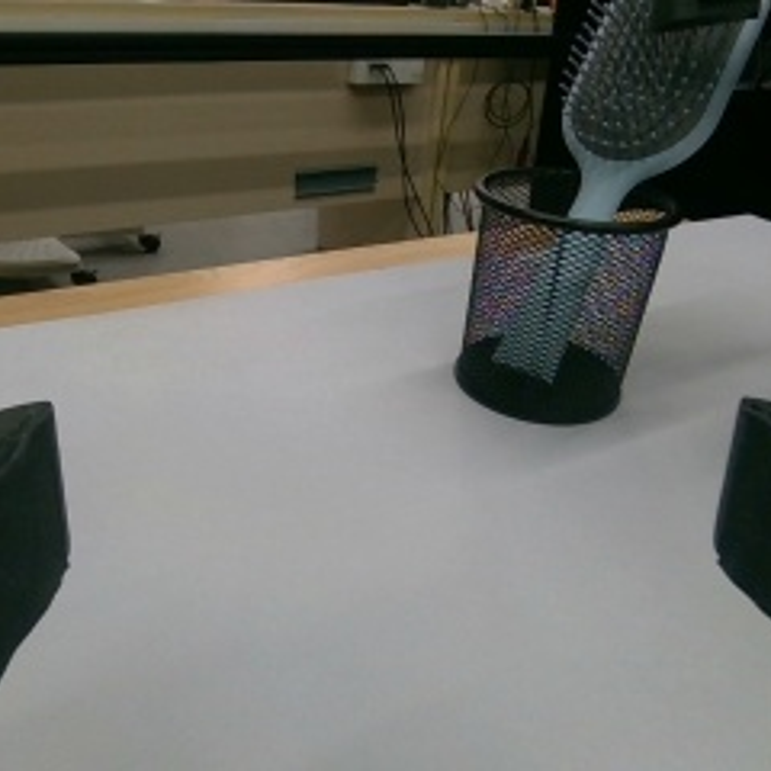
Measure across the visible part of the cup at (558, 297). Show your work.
Real span ≈ 7.4 cm
Edges: (474, 281), (641, 314)
Span in pixels = √((641 - 474)² + (314 - 281)²) = 170 px
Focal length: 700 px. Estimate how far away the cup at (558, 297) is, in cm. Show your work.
Depth = focal length · real span / span in pixels = 700 · 7.4 / 170 = 30.5 cm
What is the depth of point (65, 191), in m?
1.374
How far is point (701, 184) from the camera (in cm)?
112.0
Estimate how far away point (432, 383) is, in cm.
35.3
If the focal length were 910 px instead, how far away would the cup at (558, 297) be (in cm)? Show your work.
Depth = focal length · real span / span in pixels = 910 · 7.4 / 170 = 39.6 cm
